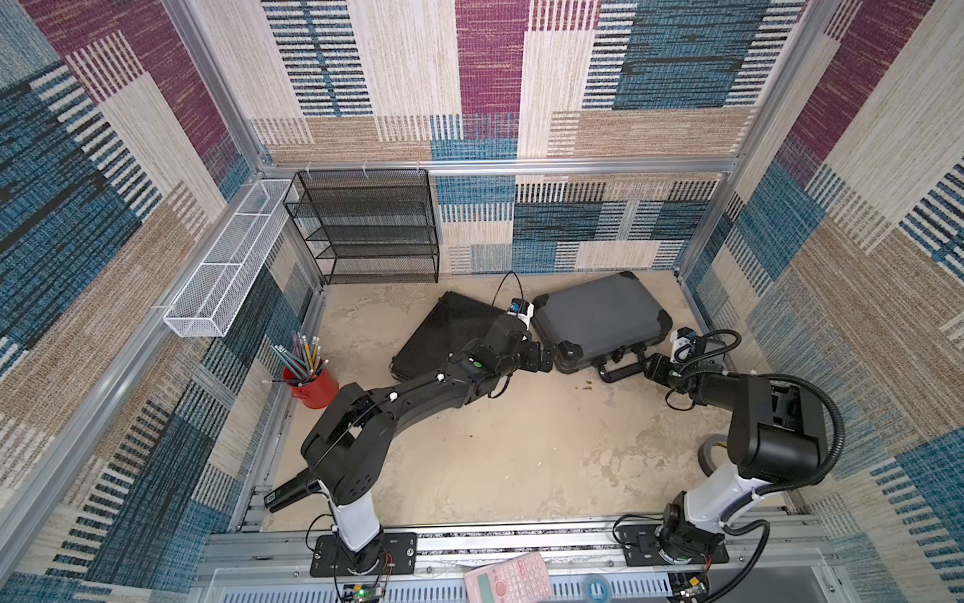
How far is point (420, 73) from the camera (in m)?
0.800
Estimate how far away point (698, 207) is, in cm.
109.1
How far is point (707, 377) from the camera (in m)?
0.706
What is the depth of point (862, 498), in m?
0.685
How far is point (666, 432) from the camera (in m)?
0.901
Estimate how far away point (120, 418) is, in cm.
59.3
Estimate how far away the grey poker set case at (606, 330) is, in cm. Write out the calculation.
Real size ≈ 28.4 cm
Edges: (591, 280), (621, 380)
Size in the image = sqrt((621 - 591)^2 + (380 - 280)^2) = 104 px
Focal length ≈ 380 px
Distance = focal length * real size / size in the image = 380 * 28.4 / 104 = 103.8 cm
